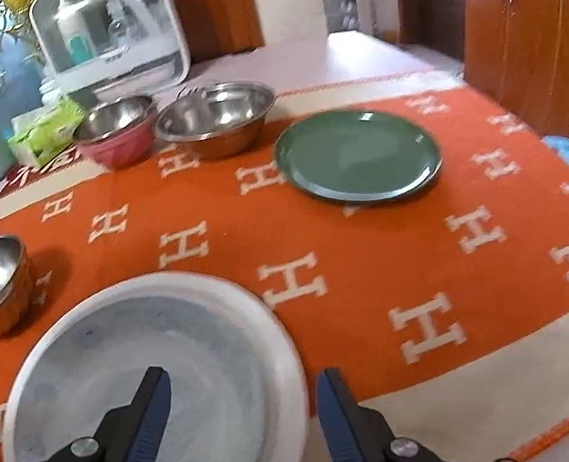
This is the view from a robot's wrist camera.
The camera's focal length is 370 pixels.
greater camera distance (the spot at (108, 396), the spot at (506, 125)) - the spot at (506, 125)
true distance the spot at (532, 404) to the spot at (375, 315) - 13.2 centimetres
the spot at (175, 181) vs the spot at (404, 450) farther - the spot at (175, 181)
